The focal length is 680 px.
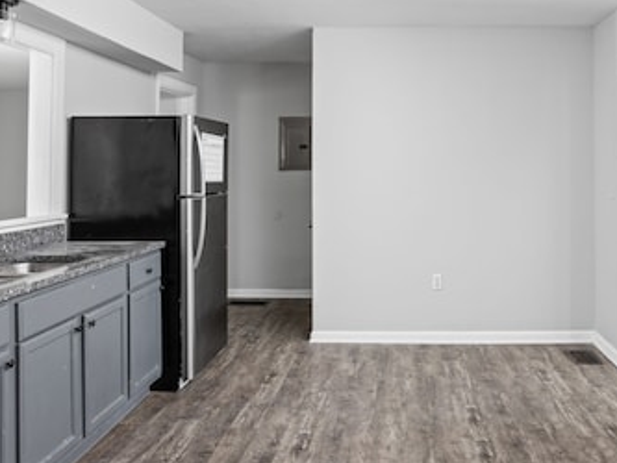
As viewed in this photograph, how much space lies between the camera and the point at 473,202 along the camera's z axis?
5.11m

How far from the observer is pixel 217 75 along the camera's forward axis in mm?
7054

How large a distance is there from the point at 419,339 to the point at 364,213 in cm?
105

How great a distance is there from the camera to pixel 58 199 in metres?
4.38

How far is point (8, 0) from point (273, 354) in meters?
2.86

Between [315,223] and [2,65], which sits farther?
[315,223]

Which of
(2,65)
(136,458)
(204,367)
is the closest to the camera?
(136,458)

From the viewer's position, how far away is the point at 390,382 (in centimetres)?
431

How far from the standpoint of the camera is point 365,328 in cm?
530

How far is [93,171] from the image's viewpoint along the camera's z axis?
174 inches

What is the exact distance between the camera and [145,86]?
553cm

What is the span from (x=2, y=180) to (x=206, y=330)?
1.53 m

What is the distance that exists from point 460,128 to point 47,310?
324 centimetres

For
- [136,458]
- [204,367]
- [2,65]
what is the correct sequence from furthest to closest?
[204,367]
[2,65]
[136,458]

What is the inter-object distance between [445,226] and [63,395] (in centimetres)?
298

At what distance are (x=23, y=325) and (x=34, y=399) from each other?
1.05 ft

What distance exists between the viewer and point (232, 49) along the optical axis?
20.3 feet

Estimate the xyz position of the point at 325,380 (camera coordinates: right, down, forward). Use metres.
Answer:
(0.12, 0.93, 4.41)

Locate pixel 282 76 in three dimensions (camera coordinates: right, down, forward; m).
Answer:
(-0.25, -1.59, 7.01)

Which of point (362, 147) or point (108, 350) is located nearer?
point (108, 350)

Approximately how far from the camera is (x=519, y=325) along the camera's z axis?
512 cm

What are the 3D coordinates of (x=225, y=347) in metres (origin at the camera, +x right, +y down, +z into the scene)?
(-0.59, 0.84, 5.24)

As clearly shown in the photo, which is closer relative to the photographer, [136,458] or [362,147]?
[136,458]
